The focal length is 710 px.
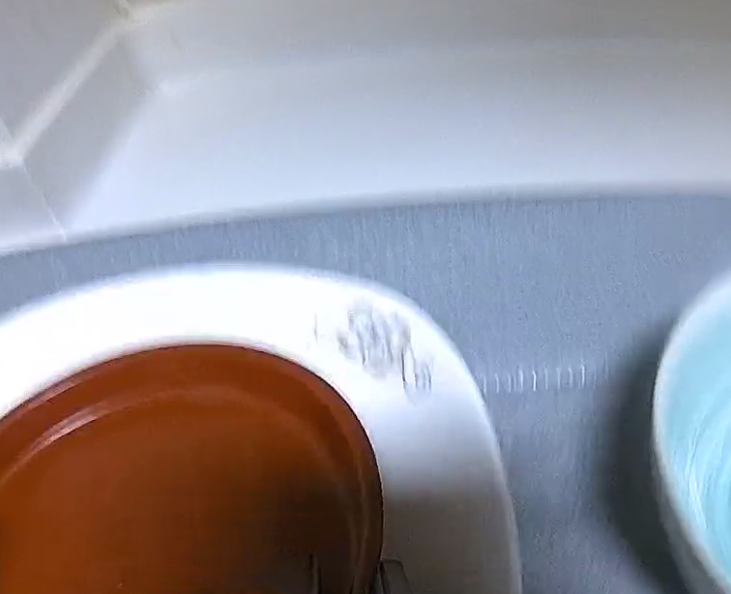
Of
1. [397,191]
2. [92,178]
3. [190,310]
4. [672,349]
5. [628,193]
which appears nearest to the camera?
[672,349]

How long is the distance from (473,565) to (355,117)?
0.841 feet

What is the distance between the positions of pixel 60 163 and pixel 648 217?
28.0cm

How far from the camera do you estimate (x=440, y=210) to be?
289mm

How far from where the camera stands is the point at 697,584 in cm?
14.4

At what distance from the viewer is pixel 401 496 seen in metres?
0.177

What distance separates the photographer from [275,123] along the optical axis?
0.375m

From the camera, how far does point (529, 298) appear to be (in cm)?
25.1

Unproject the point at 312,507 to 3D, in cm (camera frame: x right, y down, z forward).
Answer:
(-1.3, 5.1, 17.0)

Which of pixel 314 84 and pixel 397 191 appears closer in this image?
pixel 397 191

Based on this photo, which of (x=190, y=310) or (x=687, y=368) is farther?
(x=190, y=310)

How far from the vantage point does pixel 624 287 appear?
0.248m

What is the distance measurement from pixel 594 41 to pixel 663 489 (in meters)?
0.303

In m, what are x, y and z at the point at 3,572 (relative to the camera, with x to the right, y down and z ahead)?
(-0.100, 0.073, 0.171)

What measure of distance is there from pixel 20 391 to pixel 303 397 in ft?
0.367

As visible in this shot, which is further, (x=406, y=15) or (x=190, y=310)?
(x=406, y=15)

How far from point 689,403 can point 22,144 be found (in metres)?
0.312

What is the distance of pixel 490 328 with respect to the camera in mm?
245

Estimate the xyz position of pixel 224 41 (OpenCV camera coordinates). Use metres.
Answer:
(-0.083, -0.156, 0.413)

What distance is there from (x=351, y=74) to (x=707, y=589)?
330mm

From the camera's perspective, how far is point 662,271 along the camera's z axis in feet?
0.819

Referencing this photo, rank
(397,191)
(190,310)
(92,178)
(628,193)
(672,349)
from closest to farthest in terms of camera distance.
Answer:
(672,349)
(190,310)
(628,193)
(397,191)
(92,178)

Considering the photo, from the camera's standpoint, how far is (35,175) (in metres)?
0.329
